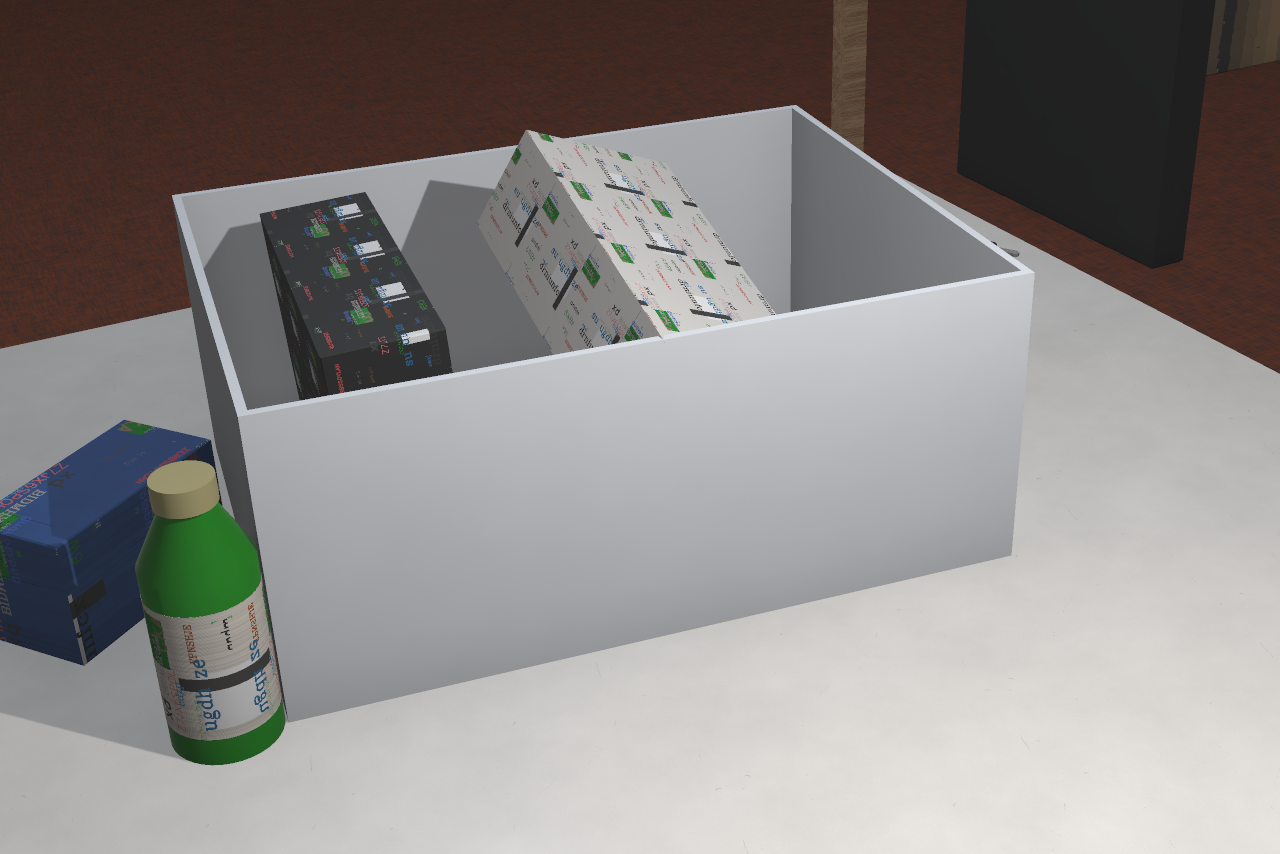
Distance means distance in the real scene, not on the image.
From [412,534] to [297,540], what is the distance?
5.4 cm

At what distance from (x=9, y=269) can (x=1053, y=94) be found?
1.96 meters

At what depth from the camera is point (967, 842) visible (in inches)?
29.35

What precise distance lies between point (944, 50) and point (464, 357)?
3348 mm

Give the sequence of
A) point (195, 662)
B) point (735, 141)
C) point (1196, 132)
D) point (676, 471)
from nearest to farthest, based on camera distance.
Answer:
point (195, 662) < point (676, 471) < point (735, 141) < point (1196, 132)

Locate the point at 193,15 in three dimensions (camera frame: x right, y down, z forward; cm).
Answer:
(-124.8, -115.0, 476.9)

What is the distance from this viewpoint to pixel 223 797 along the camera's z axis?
2.588 feet

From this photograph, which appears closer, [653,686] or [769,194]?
[653,686]

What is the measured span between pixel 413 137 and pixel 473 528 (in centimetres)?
306.2

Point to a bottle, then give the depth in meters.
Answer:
(207,621), 0.771 meters

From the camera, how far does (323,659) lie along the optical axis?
2.711 ft

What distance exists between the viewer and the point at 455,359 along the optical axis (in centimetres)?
111.0

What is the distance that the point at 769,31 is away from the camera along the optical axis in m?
4.42

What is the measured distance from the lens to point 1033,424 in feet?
3.53

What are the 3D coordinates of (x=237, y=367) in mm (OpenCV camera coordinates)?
(-251, -37, 1062)

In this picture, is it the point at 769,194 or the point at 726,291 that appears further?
the point at 769,194

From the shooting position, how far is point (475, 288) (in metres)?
1.09

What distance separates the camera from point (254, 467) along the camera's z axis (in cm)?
76.9
